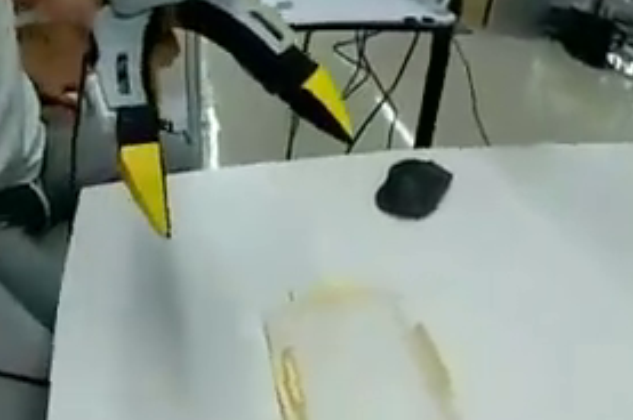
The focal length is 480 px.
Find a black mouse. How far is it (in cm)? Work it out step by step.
Pixel: (414, 188)
Edges: (387, 176), (440, 203)
Span in pixels = √((440 - 387)² + (203 - 176)²) = 59 px
Real span ≈ 6.1 cm
Depth = focal length × real span / span in pixels = 480 × 6.1 / 59 = 49.6 cm
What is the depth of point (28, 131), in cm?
66.9
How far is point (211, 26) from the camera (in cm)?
26.1
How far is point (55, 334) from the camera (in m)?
0.302
